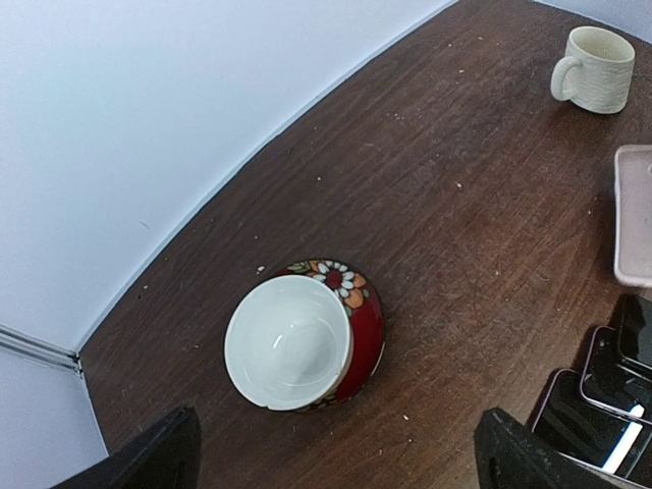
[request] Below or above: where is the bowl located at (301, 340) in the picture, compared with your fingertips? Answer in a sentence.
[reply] In the picture, the bowl located at (301, 340) is above the fingertips.
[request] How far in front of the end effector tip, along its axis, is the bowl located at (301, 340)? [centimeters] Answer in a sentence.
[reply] Projected onto the approach axis, the distance from the fingertips to the bowl located at (301, 340) comes to 19.5 cm.
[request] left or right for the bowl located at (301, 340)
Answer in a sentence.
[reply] The bowl located at (301, 340) lies to the gripper's left.
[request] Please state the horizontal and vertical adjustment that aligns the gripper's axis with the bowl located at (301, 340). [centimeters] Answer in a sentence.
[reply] To line the gripper up with the bowl located at (301, 340) in its own frame, it should move 3.6 cm left and 12.0 cm down.
